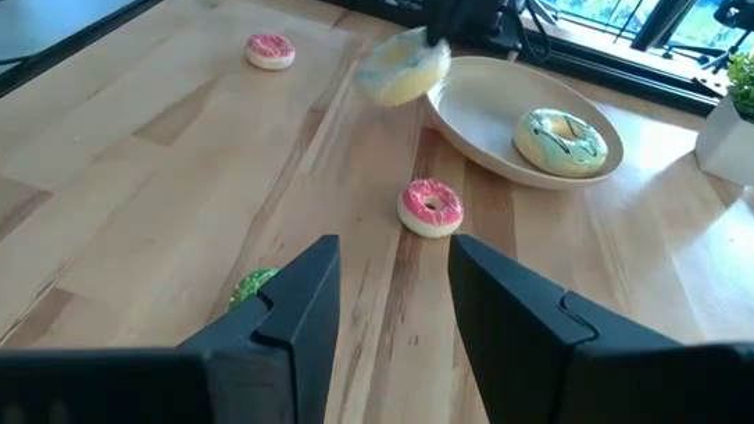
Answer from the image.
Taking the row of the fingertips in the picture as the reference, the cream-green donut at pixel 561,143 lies above it.
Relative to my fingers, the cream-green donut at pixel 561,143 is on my right.
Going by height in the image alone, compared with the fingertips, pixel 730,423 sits lower.
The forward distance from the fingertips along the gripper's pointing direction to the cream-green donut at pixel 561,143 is 11 in.
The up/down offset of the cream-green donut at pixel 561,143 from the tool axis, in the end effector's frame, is 2 in down.
